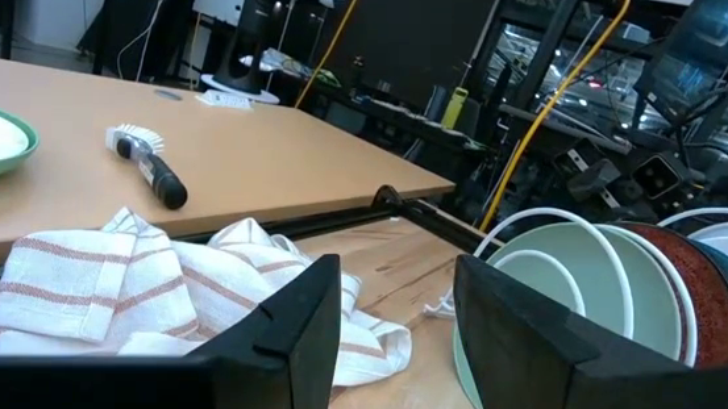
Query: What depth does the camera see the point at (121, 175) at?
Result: around 572 millimetres
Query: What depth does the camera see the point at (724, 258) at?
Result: around 359 millimetres
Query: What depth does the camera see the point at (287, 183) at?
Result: around 800 millimetres
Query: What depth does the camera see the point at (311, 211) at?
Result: around 754 millimetres
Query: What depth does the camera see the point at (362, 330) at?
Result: around 364 millimetres
